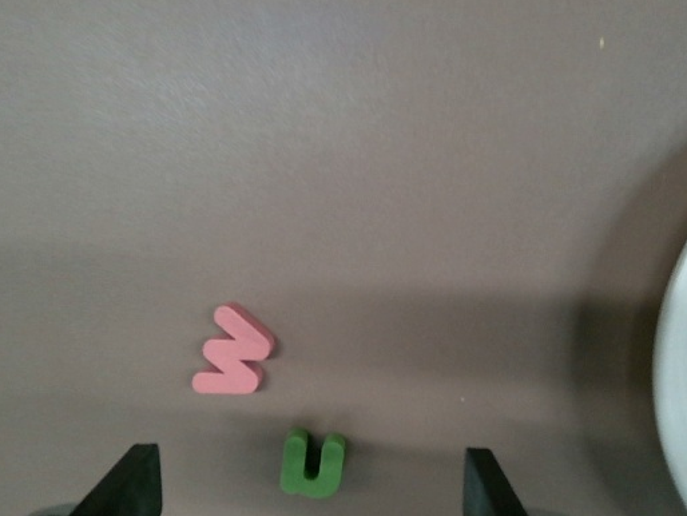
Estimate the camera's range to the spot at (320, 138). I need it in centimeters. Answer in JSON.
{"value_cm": 18.9}

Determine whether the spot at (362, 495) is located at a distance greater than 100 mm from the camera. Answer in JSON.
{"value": true}

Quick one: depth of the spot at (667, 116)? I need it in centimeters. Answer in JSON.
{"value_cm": 17.9}

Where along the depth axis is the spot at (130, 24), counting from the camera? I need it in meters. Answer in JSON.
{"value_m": 0.191}

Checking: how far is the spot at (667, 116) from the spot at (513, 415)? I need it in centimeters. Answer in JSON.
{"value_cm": 12.0}

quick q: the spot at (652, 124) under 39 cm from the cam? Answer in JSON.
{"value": true}

